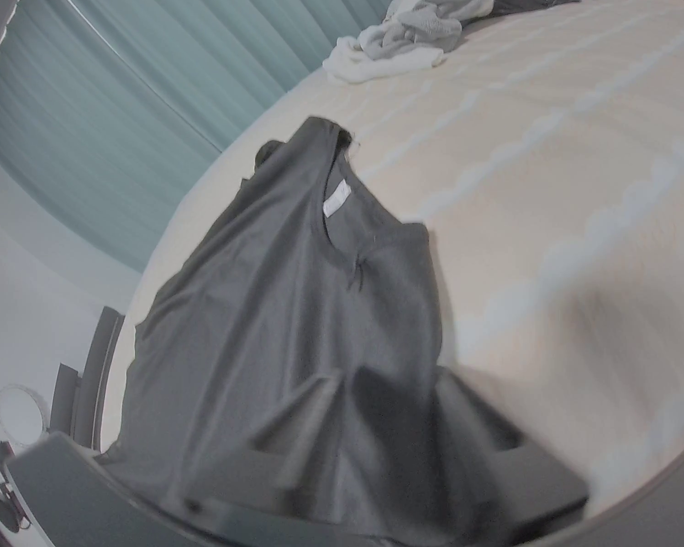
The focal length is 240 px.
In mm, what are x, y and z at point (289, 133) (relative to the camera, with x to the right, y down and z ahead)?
(-113, -277, 430)

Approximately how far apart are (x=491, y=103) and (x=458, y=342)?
0.18 m

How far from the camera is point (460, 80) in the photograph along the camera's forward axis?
174 mm

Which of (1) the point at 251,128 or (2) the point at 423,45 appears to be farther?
(1) the point at 251,128

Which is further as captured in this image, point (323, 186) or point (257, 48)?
point (257, 48)

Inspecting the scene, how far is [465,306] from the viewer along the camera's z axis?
0.319 feet

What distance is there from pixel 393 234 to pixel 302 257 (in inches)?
3.04

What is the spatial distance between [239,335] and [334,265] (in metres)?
0.10

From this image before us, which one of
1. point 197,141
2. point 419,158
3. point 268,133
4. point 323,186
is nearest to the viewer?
point 419,158

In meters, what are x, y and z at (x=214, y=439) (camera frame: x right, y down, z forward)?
(-0.102, 0.128, 0.156)

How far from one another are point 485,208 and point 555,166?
49 mm

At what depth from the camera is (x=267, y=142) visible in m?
0.37

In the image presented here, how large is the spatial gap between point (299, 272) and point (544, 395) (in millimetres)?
160

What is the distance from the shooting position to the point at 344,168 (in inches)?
8.32

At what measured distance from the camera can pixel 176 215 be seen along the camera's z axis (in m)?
1.11

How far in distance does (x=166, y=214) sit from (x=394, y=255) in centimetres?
227.6

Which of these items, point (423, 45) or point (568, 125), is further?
point (423, 45)

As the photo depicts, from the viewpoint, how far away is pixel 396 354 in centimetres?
10.4

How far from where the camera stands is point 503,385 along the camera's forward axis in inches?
2.93

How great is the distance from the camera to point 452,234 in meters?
0.12

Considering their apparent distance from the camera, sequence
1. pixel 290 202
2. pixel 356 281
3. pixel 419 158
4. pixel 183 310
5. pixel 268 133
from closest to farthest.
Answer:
pixel 356 281 < pixel 419 158 < pixel 290 202 < pixel 183 310 < pixel 268 133

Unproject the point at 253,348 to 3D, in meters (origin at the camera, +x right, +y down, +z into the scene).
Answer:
(-0.066, 0.055, 0.171)

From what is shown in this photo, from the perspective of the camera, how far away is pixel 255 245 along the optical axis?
0.25 metres
